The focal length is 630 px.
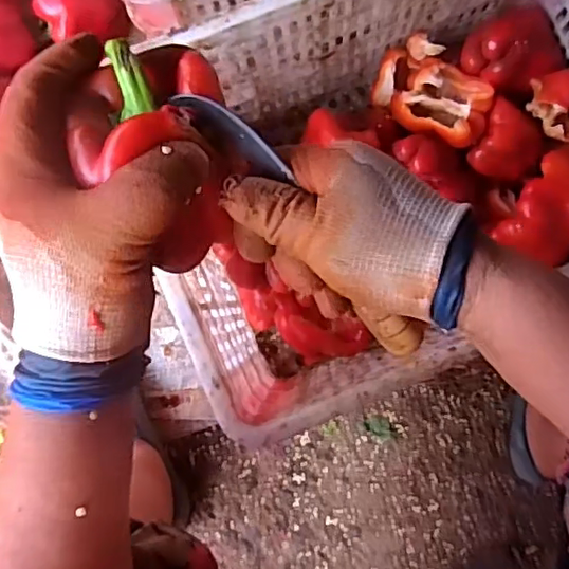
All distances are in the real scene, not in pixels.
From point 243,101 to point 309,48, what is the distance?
10.7cm

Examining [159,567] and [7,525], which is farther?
[159,567]

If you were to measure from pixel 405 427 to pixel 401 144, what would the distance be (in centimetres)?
35.1

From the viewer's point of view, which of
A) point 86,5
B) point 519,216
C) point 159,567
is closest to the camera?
point 159,567

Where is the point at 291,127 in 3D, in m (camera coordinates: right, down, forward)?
(0.010, -0.203, 0.796)

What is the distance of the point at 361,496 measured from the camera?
80.2cm

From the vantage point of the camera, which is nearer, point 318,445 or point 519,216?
point 519,216

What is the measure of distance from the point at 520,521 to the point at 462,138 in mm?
471

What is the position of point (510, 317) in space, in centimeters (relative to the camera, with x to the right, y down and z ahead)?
(10.2, 1.5, 27.9)

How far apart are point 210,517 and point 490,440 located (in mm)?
357

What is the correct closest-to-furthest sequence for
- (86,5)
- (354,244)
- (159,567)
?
(354,244), (159,567), (86,5)

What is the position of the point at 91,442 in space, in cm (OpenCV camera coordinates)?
(-8.4, 6.9, 29.6)

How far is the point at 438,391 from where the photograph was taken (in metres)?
0.796

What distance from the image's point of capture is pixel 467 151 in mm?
724

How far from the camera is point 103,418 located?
0.987 feet

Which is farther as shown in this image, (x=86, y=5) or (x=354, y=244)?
(x=86, y=5)

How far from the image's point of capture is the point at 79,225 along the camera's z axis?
266 mm

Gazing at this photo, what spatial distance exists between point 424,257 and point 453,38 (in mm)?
583

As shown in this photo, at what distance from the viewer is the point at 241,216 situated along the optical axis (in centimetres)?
29.3

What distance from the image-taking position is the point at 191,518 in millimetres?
809

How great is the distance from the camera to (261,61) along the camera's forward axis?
2.071ft

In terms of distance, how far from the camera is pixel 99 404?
29.8 centimetres

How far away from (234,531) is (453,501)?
0.271 m
